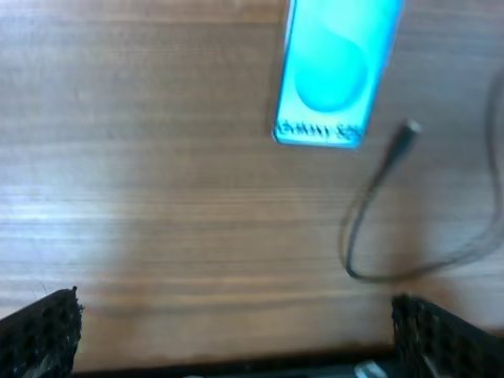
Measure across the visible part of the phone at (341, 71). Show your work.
Physical span ≈ 6.4 cm
Opposite edges: (285, 65), (380, 76)
Span in pixels = √((380 − 285)² + (76 − 65)²) = 96 px
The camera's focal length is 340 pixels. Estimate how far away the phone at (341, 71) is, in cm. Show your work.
Distance = focal length × physical span ÷ span in pixels = 340 × 6.4 ÷ 96 = 22.7 cm
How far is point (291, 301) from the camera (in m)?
0.349
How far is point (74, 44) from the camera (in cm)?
21.3
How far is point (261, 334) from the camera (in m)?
0.370
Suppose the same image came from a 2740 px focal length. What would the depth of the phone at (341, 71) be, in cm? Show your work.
Distance = focal length × physical span ÷ span in pixels = 2740 × 6.4 ÷ 96 = 182.7 cm
